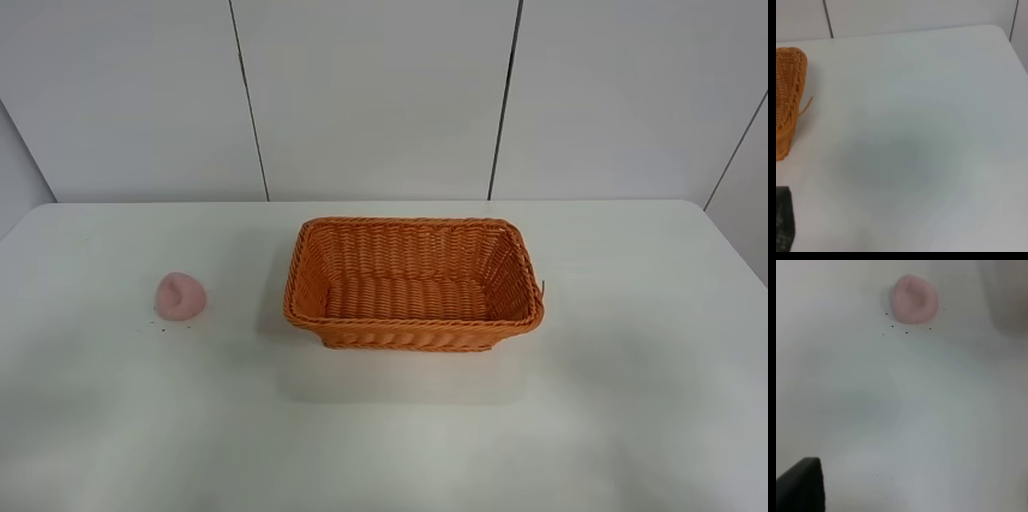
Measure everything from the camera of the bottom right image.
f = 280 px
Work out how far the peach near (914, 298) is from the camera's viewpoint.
approx. 472 mm

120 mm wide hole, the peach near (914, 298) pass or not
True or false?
true

